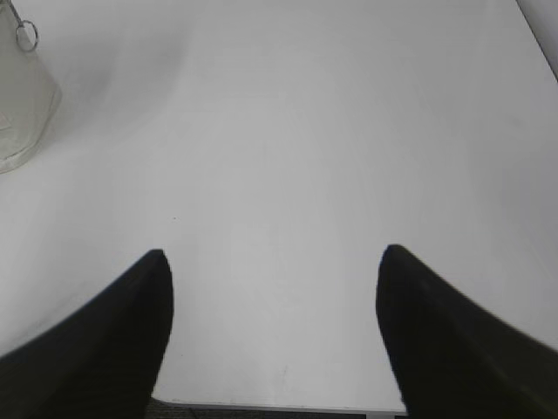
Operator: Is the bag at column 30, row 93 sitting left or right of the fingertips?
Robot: Left
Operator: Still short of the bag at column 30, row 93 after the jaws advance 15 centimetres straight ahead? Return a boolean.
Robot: True
